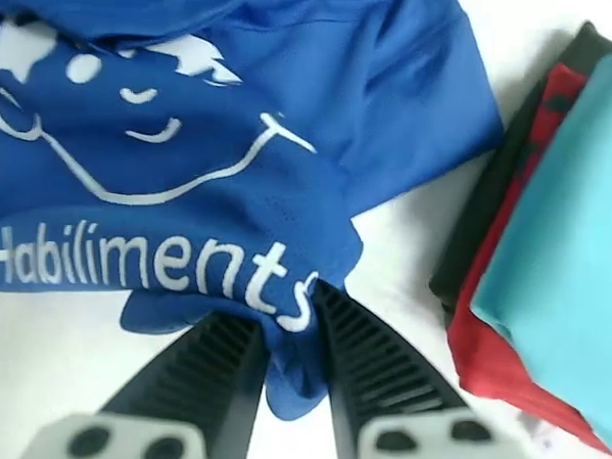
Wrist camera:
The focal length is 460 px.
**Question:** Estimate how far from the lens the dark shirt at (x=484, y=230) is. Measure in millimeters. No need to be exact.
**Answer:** 199mm.

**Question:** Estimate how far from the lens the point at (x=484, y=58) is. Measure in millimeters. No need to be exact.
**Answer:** 208mm.

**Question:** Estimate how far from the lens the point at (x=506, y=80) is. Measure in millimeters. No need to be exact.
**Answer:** 210mm.

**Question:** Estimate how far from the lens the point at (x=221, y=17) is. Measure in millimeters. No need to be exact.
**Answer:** 175mm.

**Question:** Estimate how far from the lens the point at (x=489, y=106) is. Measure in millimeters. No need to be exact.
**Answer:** 188mm.

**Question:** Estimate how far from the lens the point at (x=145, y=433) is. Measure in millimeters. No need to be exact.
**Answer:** 74mm.

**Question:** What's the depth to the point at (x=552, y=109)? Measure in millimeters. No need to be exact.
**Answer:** 190mm.

